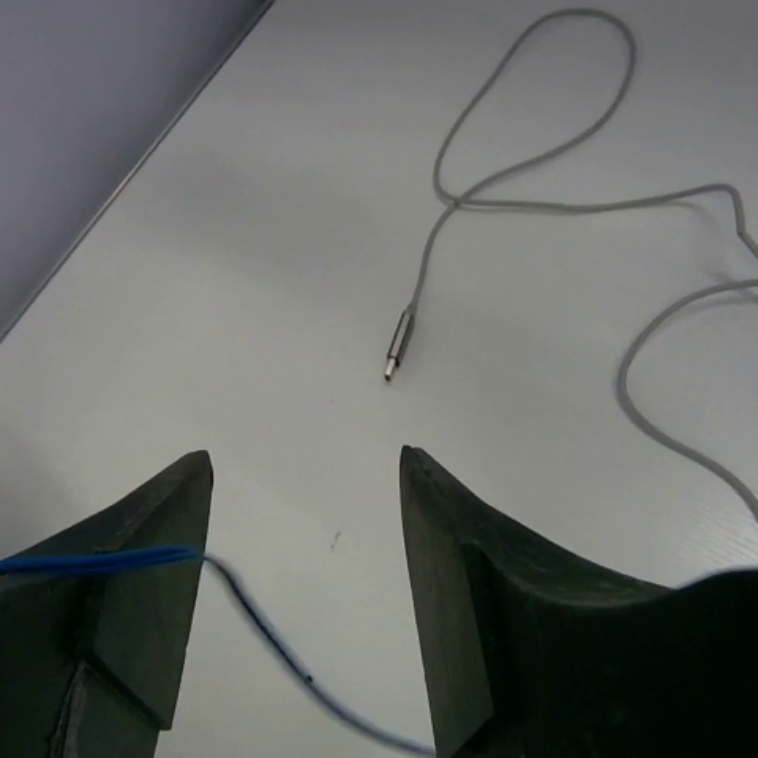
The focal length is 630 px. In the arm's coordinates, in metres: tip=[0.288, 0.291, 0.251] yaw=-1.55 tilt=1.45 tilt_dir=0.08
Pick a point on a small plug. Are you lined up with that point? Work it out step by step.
Small plug: at (406, 324)
Where the gripper would land if lowered vertically: (500, 631)
Error right in the picture ~ -0.027 m
Error up in the picture ~ 0.188 m
Picture right, in the arm's axes = (cos(yaw), sin(yaw)) = (cos(-1.55), sin(-1.55)) = (0.021, -1.000)
Picture up, in the arm's axes = (-sin(yaw), cos(yaw)) = (1.000, 0.021)
Move = error right * picture right + error up * picture up = -0.027 * (0.021, -1.000) + 0.188 * (1.000, 0.021) = (0.187, 0.031) m
Target = tip + move = (0.288, 0.291) + (0.187, 0.031) = (0.475, 0.322) m
Distance to move = sqrt(0.187**2 + 0.031**2) = 0.190 m
Lined up (within 0.02 m)? 0.190 >= 0.02, so no
